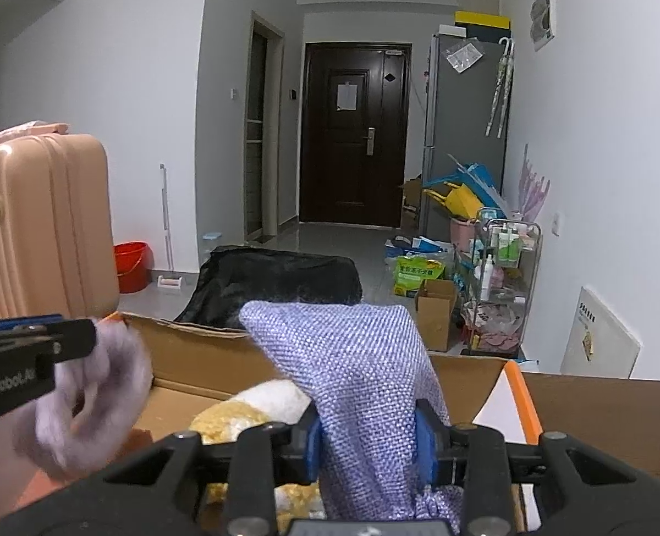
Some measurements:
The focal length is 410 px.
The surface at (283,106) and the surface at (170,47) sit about 1.80 meters from each other.
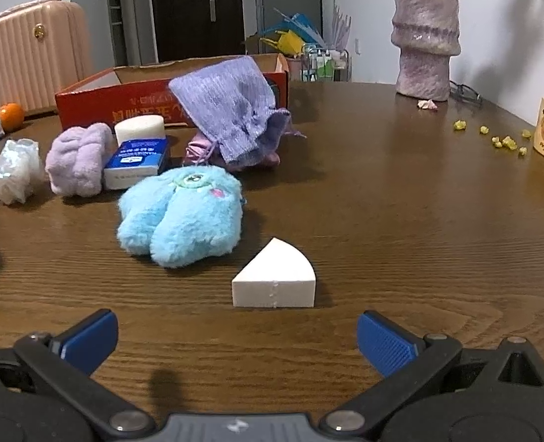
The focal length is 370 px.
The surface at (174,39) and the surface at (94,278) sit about 5.04 meters from each other.
